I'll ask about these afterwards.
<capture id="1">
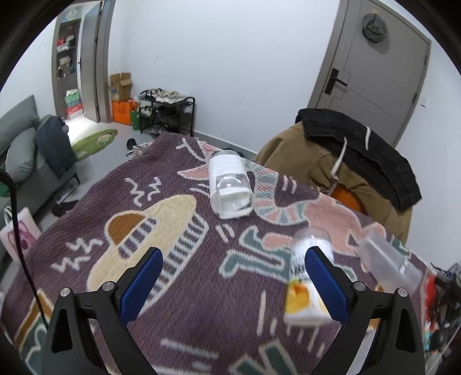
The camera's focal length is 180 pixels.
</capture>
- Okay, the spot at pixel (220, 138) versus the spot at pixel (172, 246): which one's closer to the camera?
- the spot at pixel (172, 246)
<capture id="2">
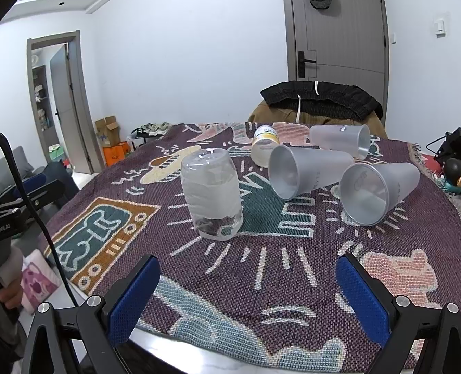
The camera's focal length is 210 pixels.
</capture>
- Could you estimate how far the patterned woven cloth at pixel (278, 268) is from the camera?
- approximately 21.9 centimetres
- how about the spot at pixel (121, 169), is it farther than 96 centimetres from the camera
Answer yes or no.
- no
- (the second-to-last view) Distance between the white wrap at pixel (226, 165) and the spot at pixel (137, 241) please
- approximately 17.7 centimetres
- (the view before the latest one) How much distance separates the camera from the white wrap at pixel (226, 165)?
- approximately 27.4 centimetres
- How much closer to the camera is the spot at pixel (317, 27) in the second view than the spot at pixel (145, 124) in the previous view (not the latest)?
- 54.6 centimetres
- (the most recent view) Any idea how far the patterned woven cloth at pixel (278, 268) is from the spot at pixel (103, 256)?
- approximately 24.3 centimetres
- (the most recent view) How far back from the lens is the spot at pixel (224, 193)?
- approximately 24.2 centimetres
